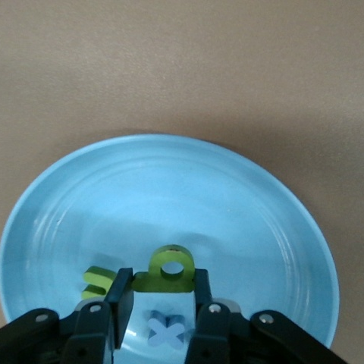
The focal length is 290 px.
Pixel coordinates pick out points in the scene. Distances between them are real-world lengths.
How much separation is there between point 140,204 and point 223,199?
5.1 centimetres

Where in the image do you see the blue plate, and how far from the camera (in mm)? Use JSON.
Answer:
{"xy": [239, 205], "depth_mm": 173}

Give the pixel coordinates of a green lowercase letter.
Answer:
(171, 270)

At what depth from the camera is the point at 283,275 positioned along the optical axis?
180mm

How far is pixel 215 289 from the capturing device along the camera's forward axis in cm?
18.9

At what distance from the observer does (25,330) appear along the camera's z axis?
3.96 inches

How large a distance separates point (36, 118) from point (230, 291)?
0.536 ft

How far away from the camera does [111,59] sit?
0.166 meters

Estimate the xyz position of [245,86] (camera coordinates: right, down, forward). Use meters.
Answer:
(0.035, -0.052, 0.162)

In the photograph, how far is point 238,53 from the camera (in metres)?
0.159

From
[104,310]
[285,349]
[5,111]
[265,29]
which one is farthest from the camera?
[5,111]

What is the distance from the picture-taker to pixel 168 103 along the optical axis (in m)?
0.169

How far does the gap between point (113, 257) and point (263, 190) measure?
0.105m

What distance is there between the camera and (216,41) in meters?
0.159

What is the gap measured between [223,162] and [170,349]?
0.457 ft

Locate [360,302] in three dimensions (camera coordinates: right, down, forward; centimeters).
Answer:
(11.4, 7.7, 18.5)

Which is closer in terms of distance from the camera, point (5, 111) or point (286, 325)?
point (286, 325)

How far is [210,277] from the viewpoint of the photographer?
7.38 inches

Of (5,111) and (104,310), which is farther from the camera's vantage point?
(5,111)
